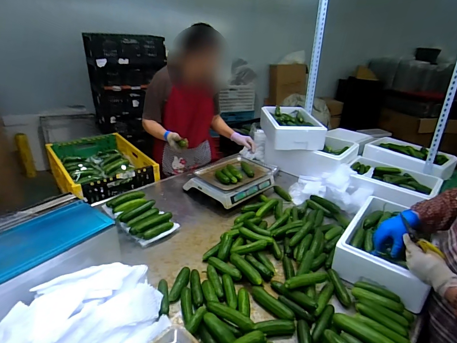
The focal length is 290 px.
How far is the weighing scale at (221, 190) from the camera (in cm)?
141.2
